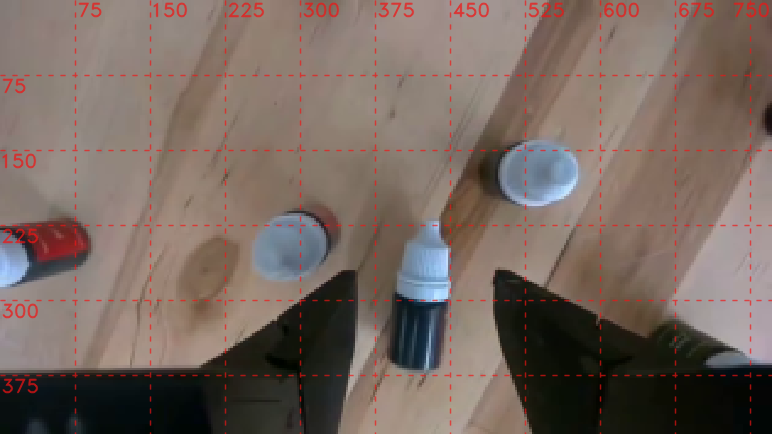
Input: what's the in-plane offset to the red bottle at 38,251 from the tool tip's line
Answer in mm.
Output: The planar move that aligns the end effector with the red bottle at 38,251 is 121 millimeters left and 4 millimeters up.
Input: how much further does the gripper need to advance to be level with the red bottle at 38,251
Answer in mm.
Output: Moving straight along its axis, the tool tip reaches the level of the red bottle at 38,251 after 13 millimeters.
